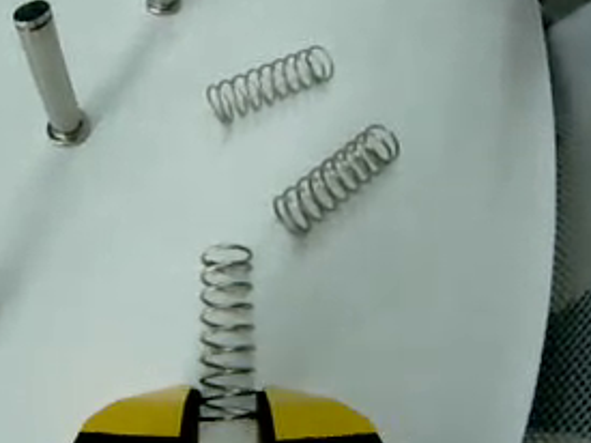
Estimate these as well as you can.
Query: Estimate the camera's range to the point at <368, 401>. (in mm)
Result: From where the picture was taken, the point at <368, 401> is about 135 mm away.
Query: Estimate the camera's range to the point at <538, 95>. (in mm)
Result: From where the picture was taken, the point at <538, 95> is about 222 mm away.
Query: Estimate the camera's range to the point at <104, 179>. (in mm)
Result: From where the picture was taken, the point at <104, 179> is about 147 mm away.
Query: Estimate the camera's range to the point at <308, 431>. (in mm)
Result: From where the picture was taken, the point at <308, 431> is about 92 mm away.
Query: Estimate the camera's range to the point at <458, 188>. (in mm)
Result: From where the picture was taken, the point at <458, 188> is about 179 mm away.
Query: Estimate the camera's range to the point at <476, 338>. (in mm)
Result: From where the picture was taken, the point at <476, 338> is about 152 mm away.
